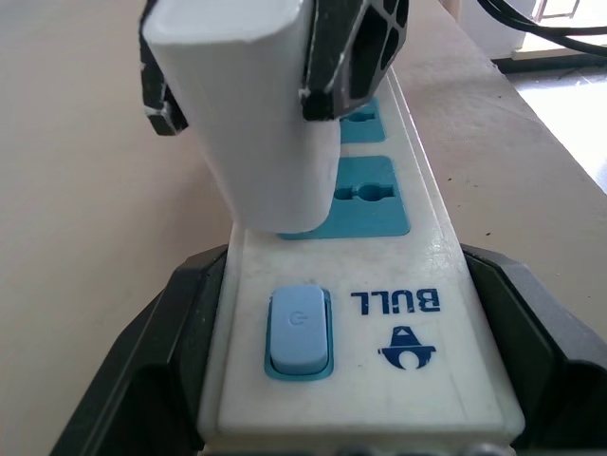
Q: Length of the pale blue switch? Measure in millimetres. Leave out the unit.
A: 18
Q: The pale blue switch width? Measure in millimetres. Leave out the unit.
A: 11
